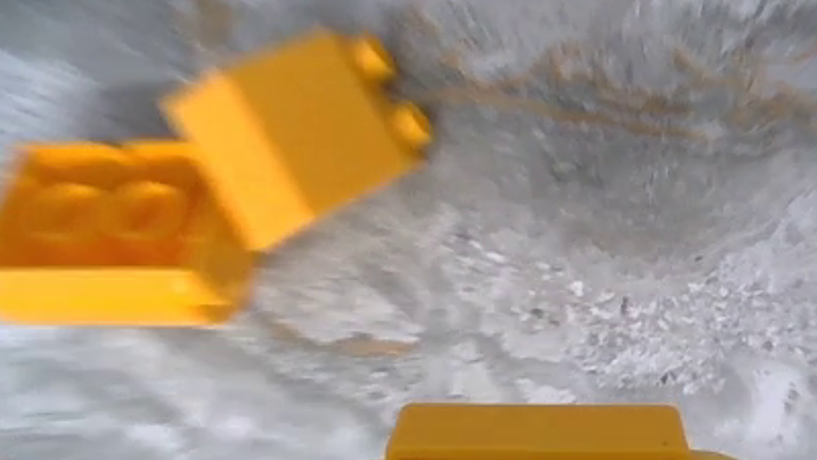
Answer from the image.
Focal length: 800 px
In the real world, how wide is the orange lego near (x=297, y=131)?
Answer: Around 3.1 centimeters, I'd say.
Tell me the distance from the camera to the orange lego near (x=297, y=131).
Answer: Estimated at 14.5 centimeters.
